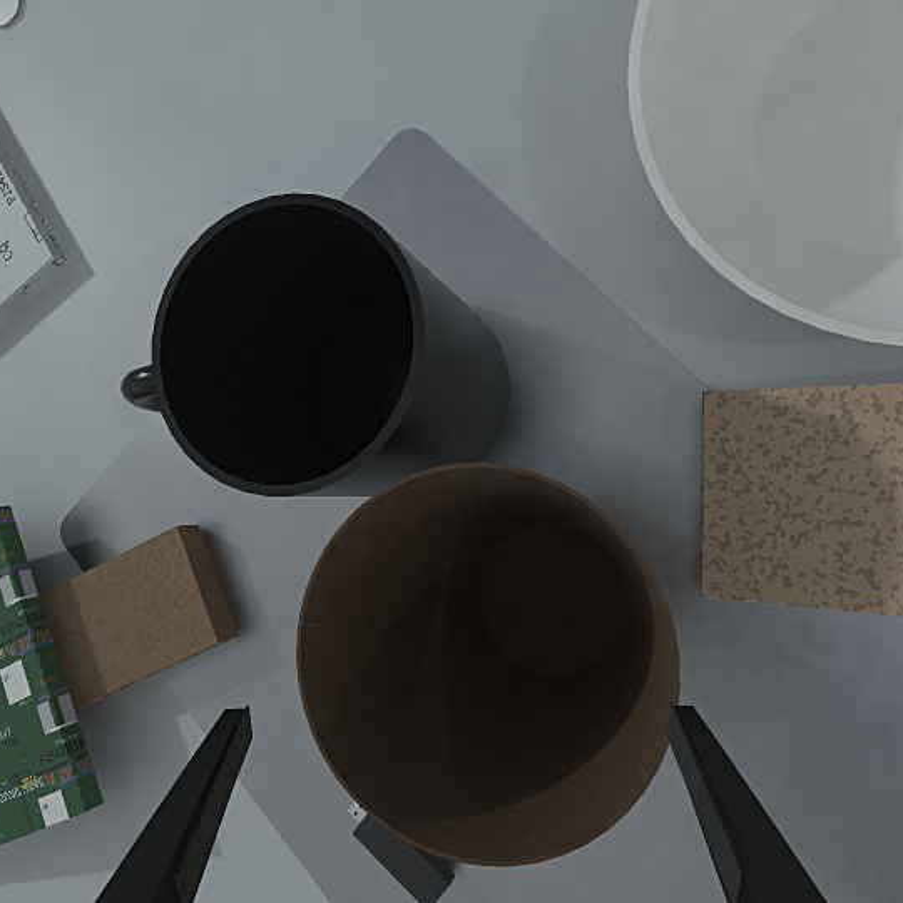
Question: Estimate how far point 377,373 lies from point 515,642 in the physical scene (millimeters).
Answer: 118

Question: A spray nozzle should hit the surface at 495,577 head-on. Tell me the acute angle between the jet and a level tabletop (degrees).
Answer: 90

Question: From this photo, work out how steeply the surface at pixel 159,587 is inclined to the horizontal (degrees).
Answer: 0

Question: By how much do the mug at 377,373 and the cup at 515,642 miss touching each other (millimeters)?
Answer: 12

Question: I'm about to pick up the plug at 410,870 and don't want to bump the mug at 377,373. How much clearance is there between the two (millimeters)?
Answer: 117

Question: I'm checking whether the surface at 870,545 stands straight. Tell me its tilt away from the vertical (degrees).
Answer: 76

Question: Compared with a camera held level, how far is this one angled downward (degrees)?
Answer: 72

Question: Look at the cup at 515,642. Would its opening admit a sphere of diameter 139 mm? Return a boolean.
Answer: False

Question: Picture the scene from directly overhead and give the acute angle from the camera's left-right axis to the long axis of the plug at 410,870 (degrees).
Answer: 39

